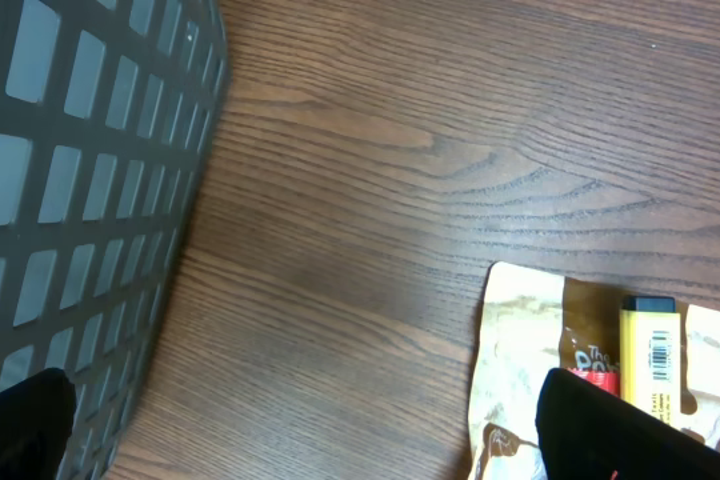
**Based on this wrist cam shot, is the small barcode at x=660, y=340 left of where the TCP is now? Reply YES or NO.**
NO

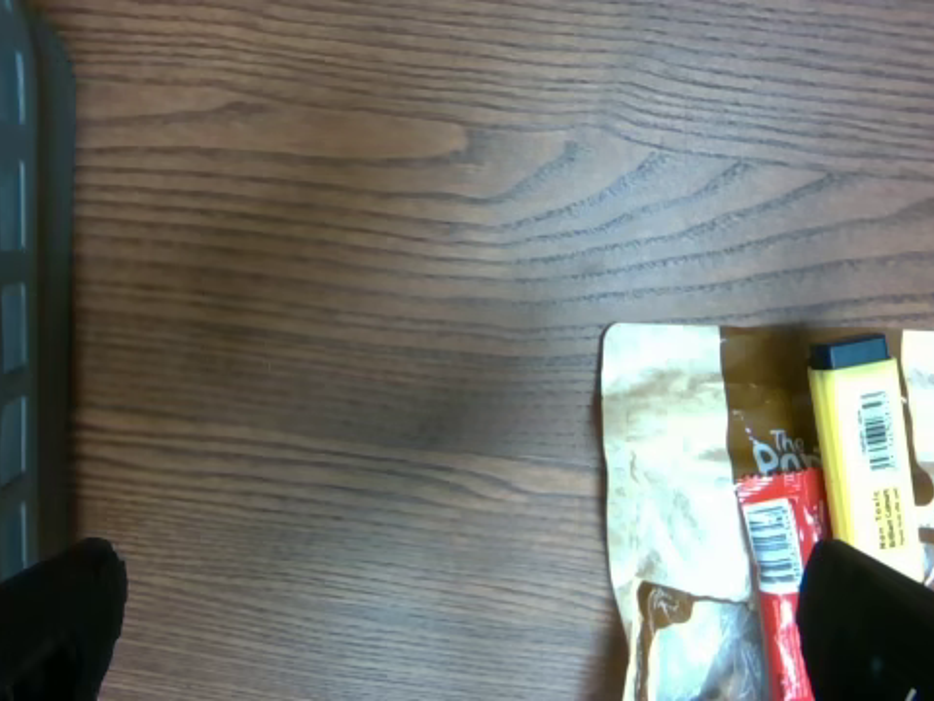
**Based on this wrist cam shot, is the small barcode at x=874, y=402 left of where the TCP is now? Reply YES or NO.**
NO

